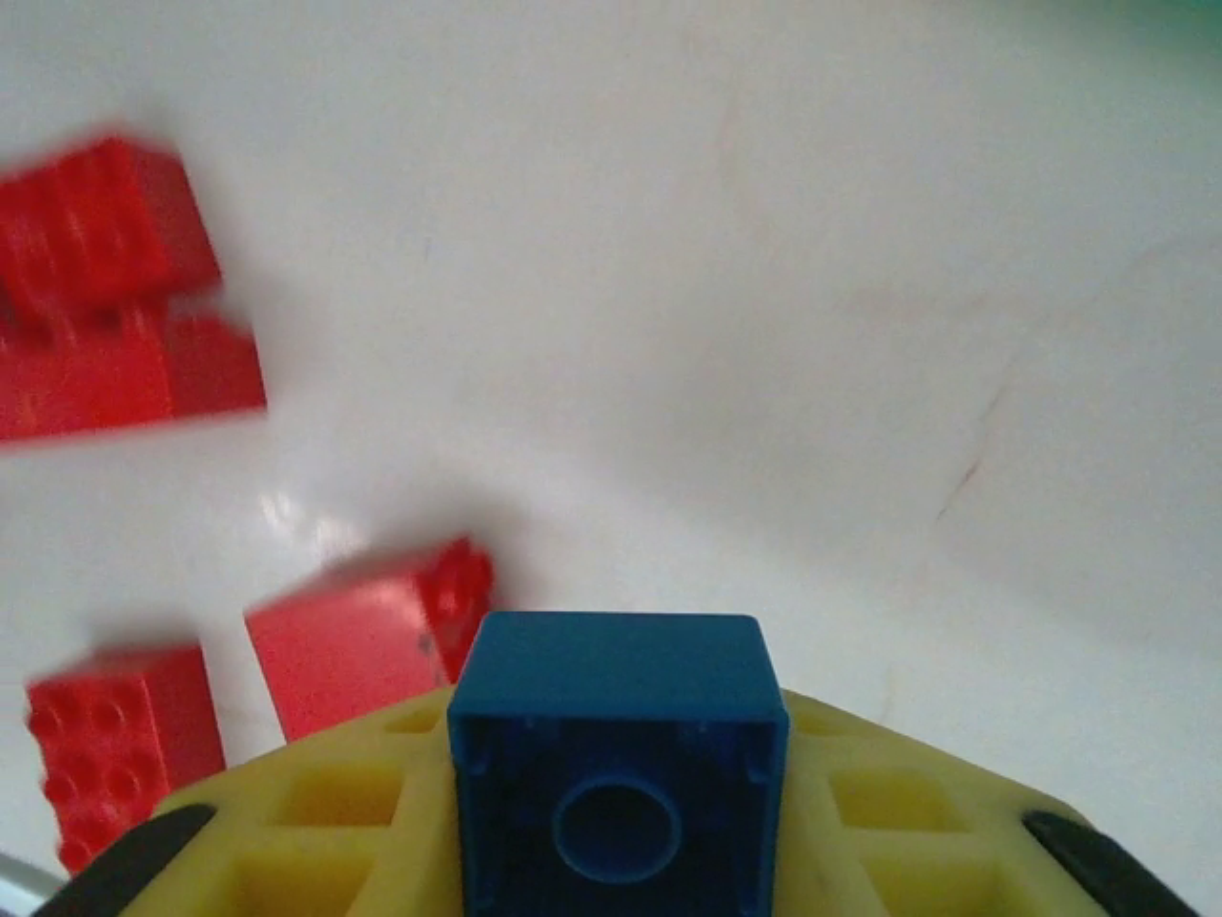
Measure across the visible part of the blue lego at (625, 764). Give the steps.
Real size ≈ 3.0 cm
Endpoints: (455, 764), (783, 764)
Apparent size = 783 - 455 = 328 px
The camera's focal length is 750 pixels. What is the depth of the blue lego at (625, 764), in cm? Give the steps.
Distance = focal length · real size / apparent size = 750 · 3.0 / 328 = 6.9 cm
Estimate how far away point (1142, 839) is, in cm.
16.1
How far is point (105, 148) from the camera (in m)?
0.151
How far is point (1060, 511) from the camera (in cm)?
15.4
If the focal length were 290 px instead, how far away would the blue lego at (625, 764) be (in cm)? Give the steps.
Distance = focal length · real size / apparent size = 290 · 3.0 / 328 = 2.7 cm
